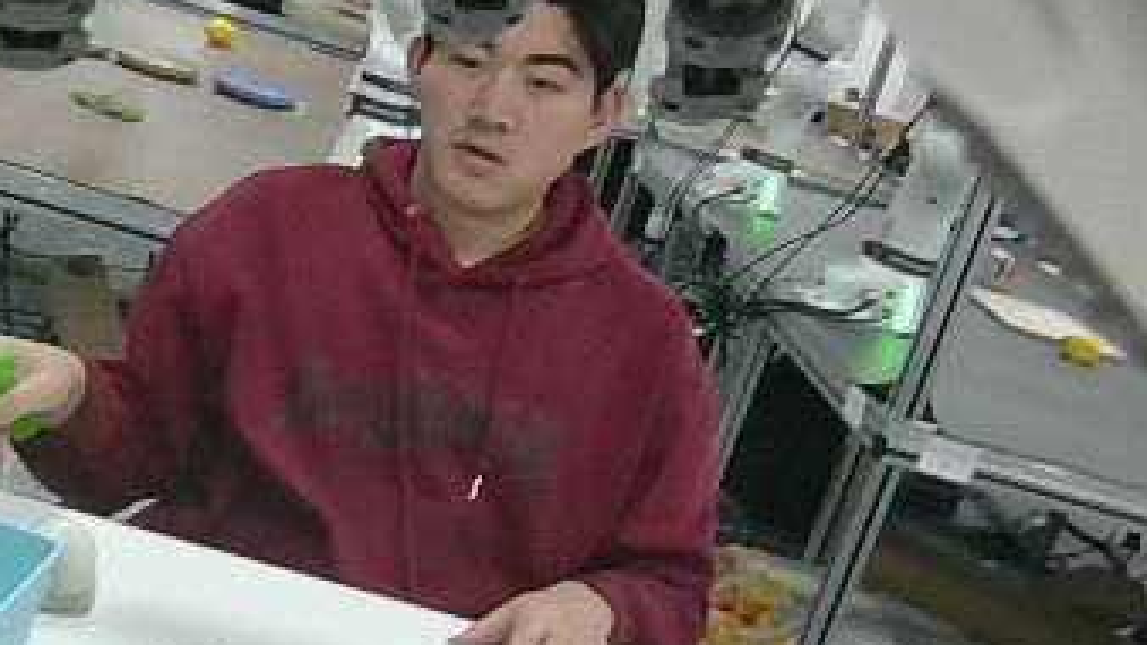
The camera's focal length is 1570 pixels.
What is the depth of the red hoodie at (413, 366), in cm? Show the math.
Actual span ≈ 54.8 cm
Endpoints: (141, 292), (711, 447)
Span in pixels = √((711 − 141)² + (447 − 292)²) = 591 px
Distance from the camera = focal length × actual span ÷ span in pixels = 1570 × 54.8 ÷ 591 = 145.6 cm
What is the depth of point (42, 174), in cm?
222.9
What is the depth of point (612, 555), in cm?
144.2
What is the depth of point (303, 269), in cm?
140.8
